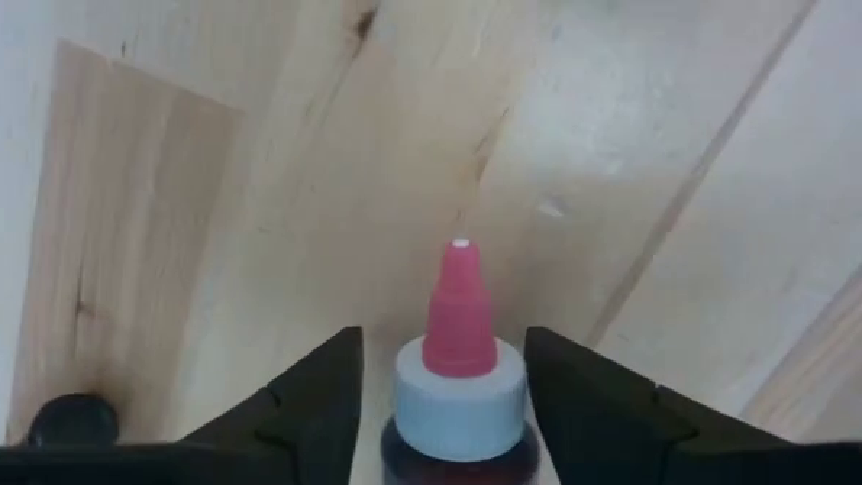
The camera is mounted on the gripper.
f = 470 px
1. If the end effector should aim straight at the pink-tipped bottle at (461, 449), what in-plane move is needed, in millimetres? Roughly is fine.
Right 1 mm, down 8 mm.
